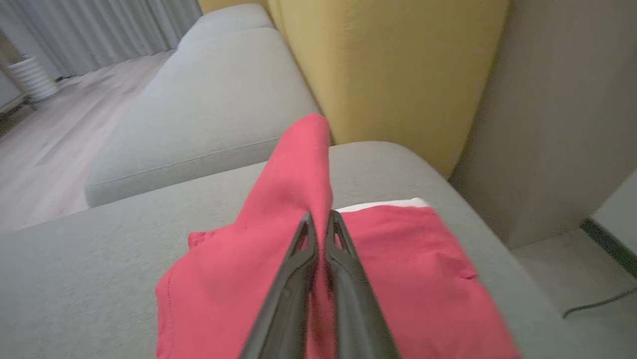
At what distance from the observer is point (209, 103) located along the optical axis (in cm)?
59.5

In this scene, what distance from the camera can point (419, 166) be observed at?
1.173 feet

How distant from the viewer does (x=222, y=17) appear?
158.2 cm

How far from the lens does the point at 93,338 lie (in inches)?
8.34

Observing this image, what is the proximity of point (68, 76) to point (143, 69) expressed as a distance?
1325 millimetres

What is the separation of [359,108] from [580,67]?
32.1 centimetres

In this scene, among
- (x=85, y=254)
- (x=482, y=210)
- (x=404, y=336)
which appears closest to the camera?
(x=404, y=336)

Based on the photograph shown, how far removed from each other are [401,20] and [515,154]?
32.8 cm

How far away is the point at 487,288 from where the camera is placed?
0.203 meters

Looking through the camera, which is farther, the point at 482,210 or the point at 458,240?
the point at 482,210

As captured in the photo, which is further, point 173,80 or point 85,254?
point 173,80

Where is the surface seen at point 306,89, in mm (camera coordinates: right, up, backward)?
(-32, 285, -637)

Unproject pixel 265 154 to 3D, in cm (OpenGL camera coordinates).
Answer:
(-10.8, 9.1, -50.3)

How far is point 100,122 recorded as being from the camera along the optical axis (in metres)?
1.594

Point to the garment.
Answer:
(224, 278)

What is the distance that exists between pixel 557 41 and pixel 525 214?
1.111 feet

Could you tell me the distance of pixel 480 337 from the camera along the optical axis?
15.9 centimetres

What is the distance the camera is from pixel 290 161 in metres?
0.128
